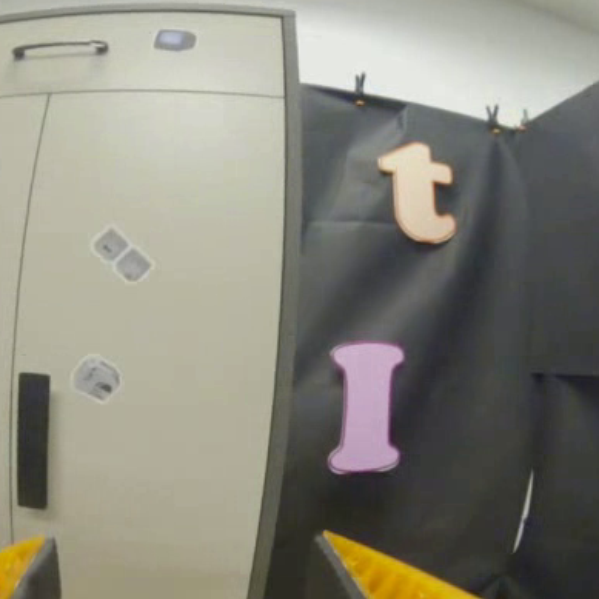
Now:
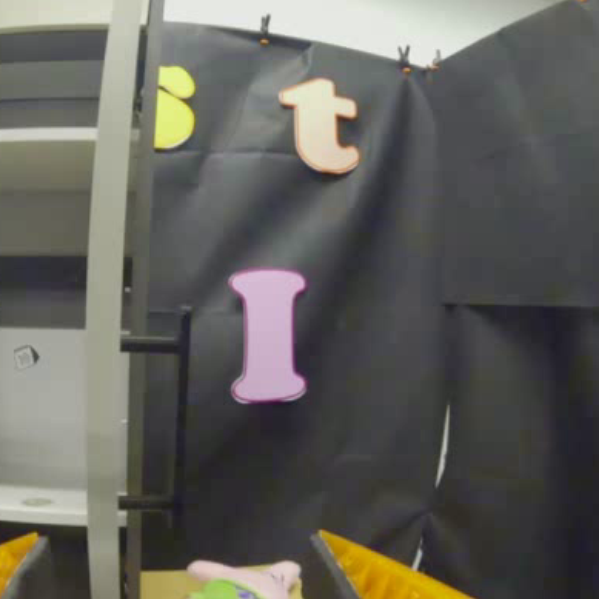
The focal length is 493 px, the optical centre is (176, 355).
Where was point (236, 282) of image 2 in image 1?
[337, 355]
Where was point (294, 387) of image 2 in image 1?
[389, 458]
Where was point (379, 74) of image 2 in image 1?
[471, 137]
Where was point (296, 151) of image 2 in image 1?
[396, 220]
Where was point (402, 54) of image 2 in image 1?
[491, 114]
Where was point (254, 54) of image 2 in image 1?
[351, 116]
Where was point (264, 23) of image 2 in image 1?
[359, 83]
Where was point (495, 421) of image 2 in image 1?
[576, 488]
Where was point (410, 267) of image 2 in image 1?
[502, 335]
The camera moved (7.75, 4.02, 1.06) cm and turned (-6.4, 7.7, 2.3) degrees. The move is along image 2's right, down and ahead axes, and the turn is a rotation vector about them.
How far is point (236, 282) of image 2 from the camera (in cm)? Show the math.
In image 1: (337, 355)
Lens distortion: too large to triangulate
Estimated depth ≈ 104.9 cm
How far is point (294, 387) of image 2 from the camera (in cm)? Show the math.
In image 1: (389, 458)
Lens distortion: too large to triangulate
Estimated depth ≈ 106.8 cm
